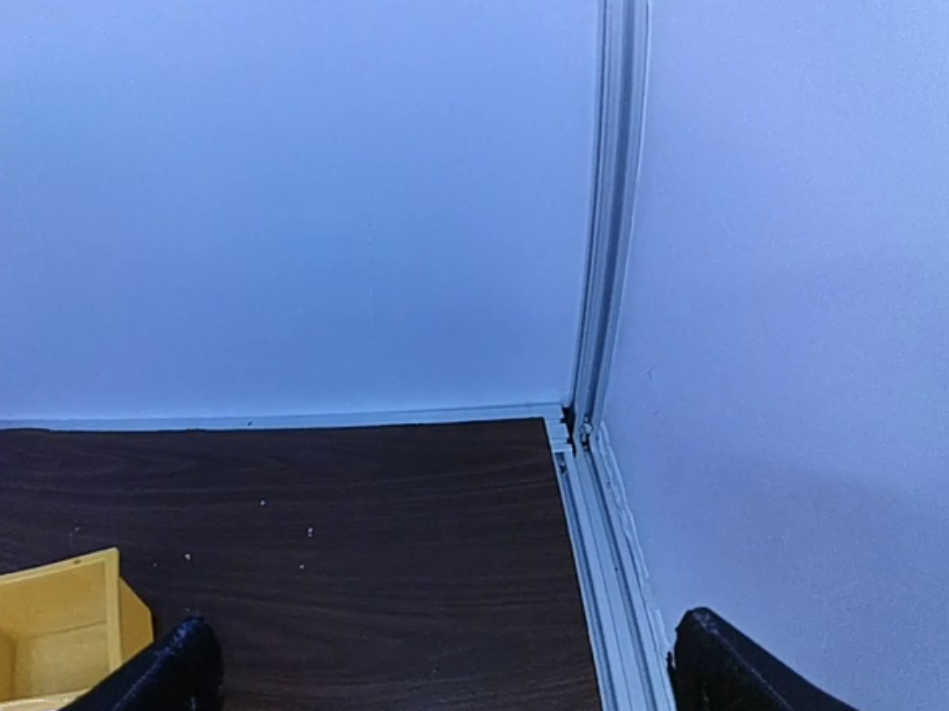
[request] The yellow bin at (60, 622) is on the left or the right of the end effector?
[reply] Left.
[request] The yellow bin: how far in front of the fingers, along the direction the hand points (metres)?
[reply] 0.161 meters.
